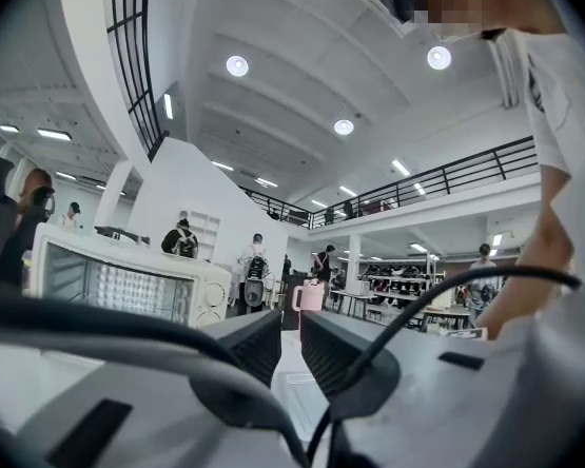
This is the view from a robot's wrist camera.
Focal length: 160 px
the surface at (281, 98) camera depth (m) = 3.80
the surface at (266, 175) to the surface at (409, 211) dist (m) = 5.58
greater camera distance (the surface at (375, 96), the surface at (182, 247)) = surface at (375, 96)
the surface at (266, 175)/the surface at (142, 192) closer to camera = surface at (142, 192)
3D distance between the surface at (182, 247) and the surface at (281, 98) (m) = 4.71
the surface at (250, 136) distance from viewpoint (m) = 5.12
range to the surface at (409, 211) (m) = 3.16
